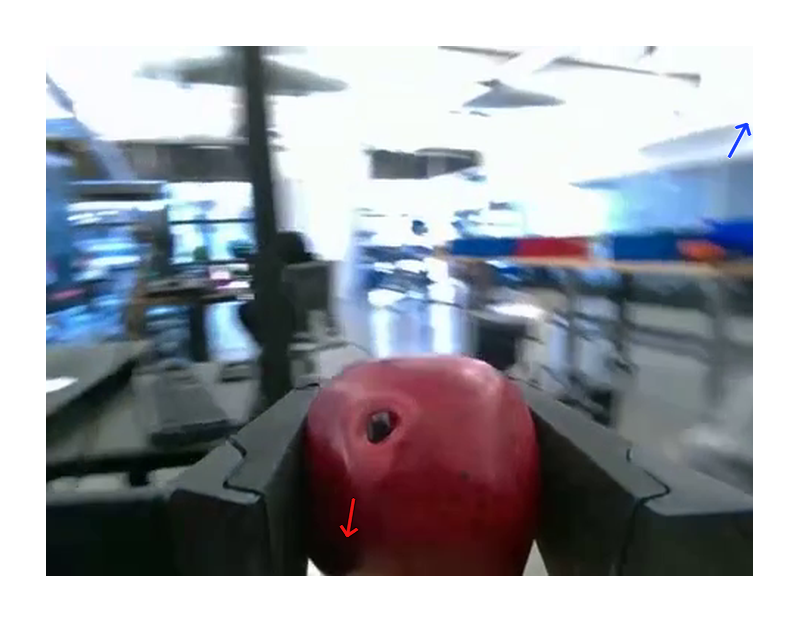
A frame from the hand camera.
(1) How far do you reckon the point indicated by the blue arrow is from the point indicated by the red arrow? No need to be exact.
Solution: 4.4 m
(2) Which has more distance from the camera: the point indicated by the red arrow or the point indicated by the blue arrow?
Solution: the point indicated by the blue arrow
